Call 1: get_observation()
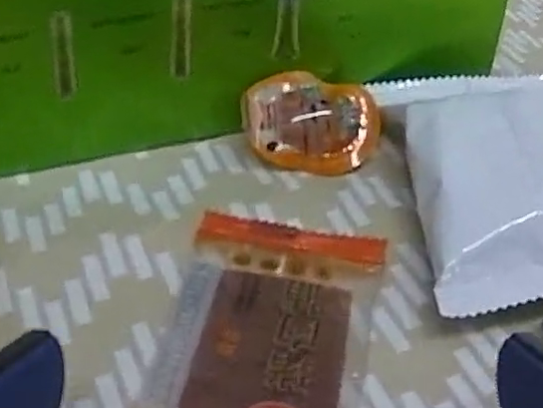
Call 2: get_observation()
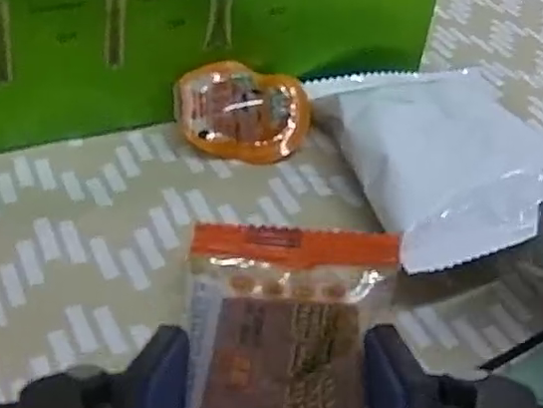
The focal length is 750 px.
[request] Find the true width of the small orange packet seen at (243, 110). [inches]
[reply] 1.3 in
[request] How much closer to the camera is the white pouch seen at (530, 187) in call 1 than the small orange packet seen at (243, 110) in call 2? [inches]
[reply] 1.5 in
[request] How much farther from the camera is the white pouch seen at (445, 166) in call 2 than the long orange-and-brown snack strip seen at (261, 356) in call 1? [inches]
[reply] 1.5 in
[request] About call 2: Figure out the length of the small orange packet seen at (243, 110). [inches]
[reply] 1.8 in
